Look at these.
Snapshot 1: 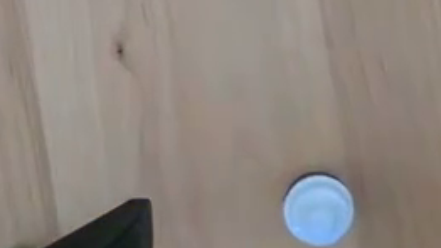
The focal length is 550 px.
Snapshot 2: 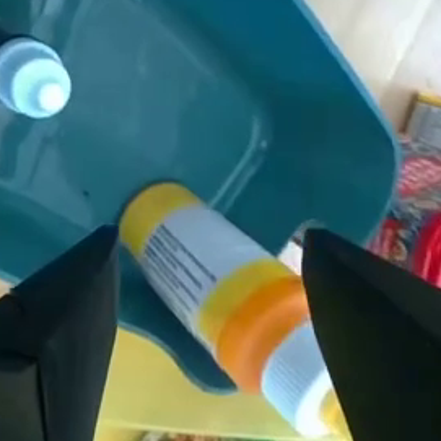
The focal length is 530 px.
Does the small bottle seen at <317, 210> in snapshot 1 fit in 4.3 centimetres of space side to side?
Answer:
Yep.
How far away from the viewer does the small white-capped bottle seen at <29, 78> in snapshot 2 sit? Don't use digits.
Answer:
Twelve centimetres.
